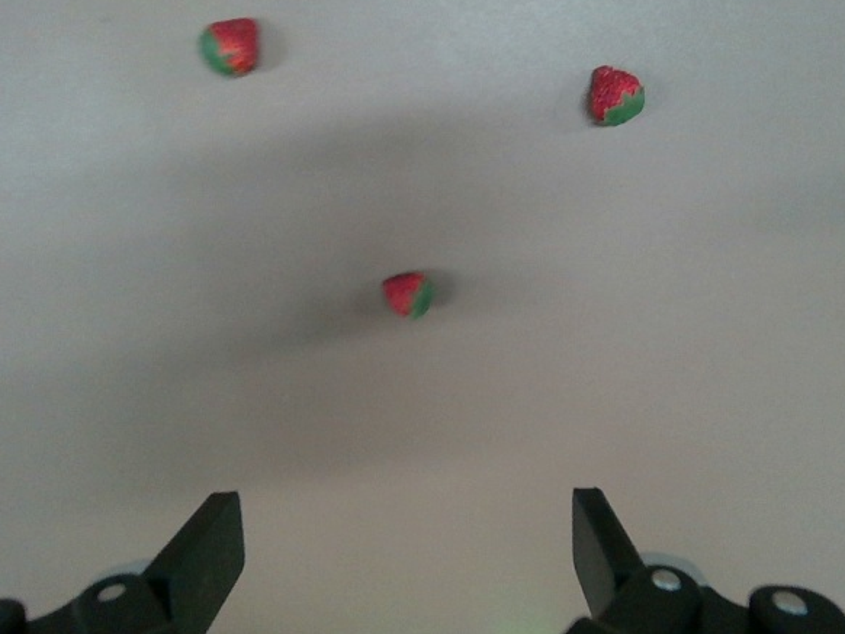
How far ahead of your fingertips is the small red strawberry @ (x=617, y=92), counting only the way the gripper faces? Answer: About 0.187 m.
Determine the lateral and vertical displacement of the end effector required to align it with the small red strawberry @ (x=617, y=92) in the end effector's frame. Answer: Right by 0.115 m, then up by 0.159 m.
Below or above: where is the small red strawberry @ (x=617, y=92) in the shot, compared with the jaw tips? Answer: Above.
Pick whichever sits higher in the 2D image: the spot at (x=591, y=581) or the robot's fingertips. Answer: The robot's fingertips.
